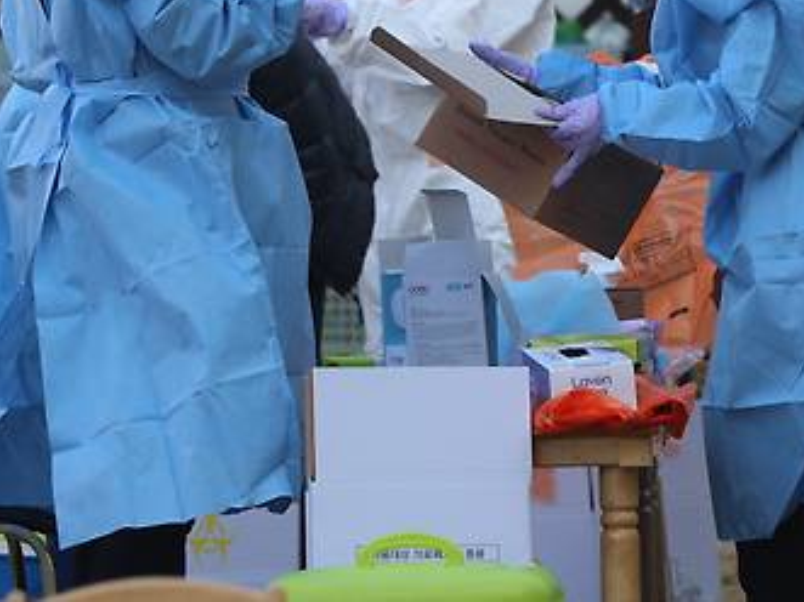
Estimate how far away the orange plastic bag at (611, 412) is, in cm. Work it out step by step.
Edge pixels: (534, 408), (692, 410)
Actual size ≈ 25.9 cm
Size in the image = √((692 − 534)² + (410 − 408)²) = 158 px
Focal length ≈ 6420 px
Depth = focal length × actual size ÷ size in the image = 6420 × 25.9 ÷ 158 = 1052.4 cm
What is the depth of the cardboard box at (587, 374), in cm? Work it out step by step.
Edge pixels: (528, 371), (635, 375)
Actual size ≈ 17.8 cm
Size in the image = √((635 − 528)² + (375 − 371)²) = 107 px
Depth = focal length × actual size ÷ size in the image = 6420 × 17.8 ÷ 107 = 1068.0 cm
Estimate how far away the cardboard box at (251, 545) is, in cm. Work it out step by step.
Edge pixels: (186, 546), (301, 546)
Actual size ≈ 21.2 cm
Size in the image = 301 − 186 = 115 px
Depth = focal length × actual size ÷ size in the image = 6420 × 21.2 ÷ 115 = 1183.5 cm
